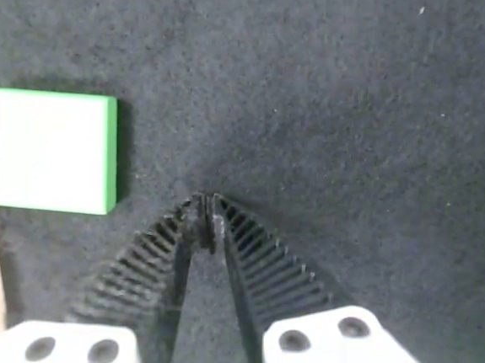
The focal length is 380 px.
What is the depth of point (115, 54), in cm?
11.8
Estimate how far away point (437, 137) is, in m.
0.12
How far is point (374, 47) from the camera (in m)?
0.11
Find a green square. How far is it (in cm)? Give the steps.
Location: (51, 151)
Endpoints: (52, 92), (52, 210)
Apparent size = 210 - 92 = 118 px
True size ≈ 3.6 cm
Depth = focal length · true size / apparent size = 380 · 3.6 / 118 = 11.6 cm
